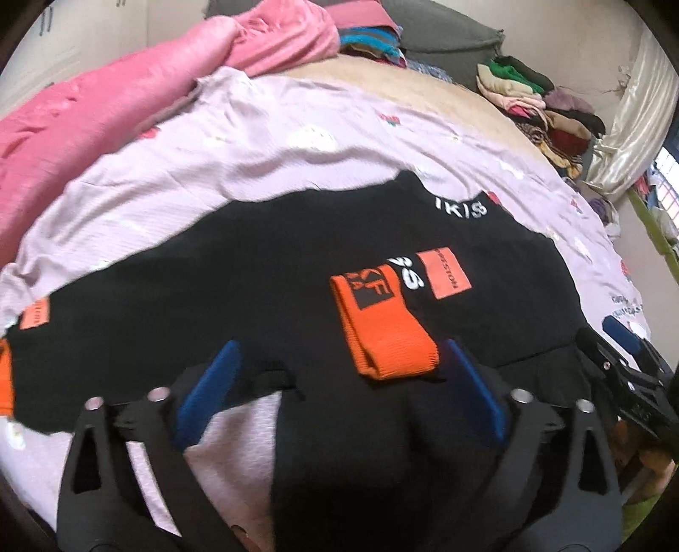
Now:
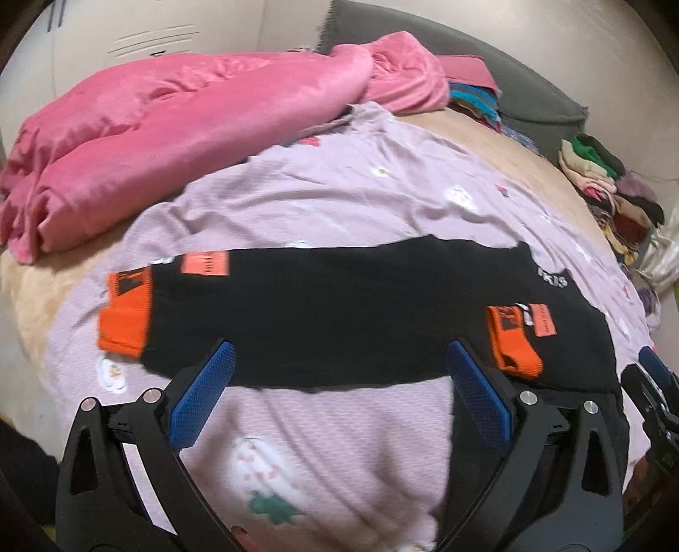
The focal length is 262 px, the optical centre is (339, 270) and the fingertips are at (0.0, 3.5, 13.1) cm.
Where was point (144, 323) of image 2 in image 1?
[10, 385]
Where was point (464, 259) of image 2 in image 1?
[300, 218]
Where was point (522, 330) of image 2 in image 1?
[400, 299]
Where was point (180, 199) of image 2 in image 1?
[19, 255]
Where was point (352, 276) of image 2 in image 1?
[136, 288]
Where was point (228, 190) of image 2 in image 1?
[52, 228]
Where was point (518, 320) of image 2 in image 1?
[392, 285]
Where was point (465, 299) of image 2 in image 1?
[303, 276]
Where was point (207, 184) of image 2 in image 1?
[36, 230]
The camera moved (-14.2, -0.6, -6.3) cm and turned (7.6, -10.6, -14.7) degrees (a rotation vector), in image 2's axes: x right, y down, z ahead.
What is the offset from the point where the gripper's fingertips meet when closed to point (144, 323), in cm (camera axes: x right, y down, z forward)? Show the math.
In image 1: (10, 385)
Lens distortion: too large to triangulate
Estimated depth: about 17.1 cm
Right of the camera: about -16.3 cm
Down from the camera: about 4.5 cm
Offset = (right, down, depth) - fingertips = (-16.3, 4.5, 17.1) - (0.0, 3.5, 13.1) = (-16.3, 1.0, 4.0) cm
Between the fingers? no
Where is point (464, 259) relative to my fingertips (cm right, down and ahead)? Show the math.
In image 1: (300, 218)
Lens distortion: too large to triangulate
Estimated depth: about 29.1 cm
Right of the camera: about 15.2 cm
Down from the camera: about -1.3 cm
Offset = (right, down, depth) - fingertips = (15.2, -1.3, 29.1) - (0.0, 3.5, 13.1) = (15.2, -4.8, 16.0) cm
Between the fingers? no
